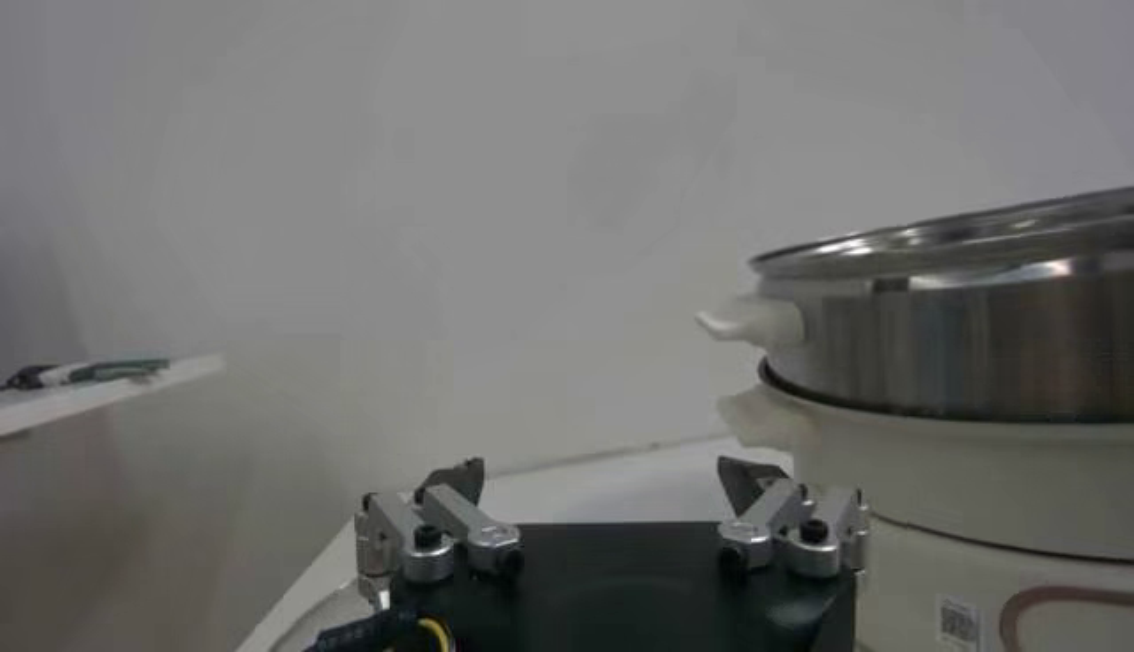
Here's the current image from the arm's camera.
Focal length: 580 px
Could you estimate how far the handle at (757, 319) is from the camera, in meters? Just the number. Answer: 0.306
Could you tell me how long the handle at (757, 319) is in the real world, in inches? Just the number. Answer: 2.2
